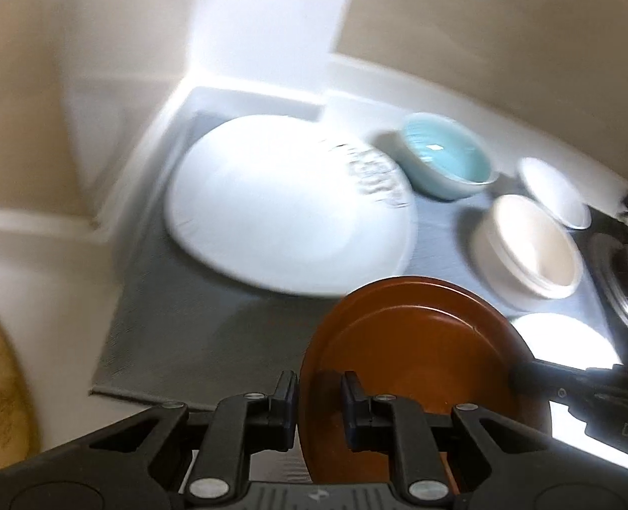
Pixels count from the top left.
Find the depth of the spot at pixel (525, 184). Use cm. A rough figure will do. 38 cm
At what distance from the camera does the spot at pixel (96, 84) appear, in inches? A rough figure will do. 7 in
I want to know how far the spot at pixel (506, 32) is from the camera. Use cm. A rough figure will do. 41 cm
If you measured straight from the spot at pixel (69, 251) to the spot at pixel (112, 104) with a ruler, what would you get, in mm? 106 mm
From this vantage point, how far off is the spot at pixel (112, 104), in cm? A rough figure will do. 20 cm
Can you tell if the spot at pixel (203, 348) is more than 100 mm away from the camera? yes
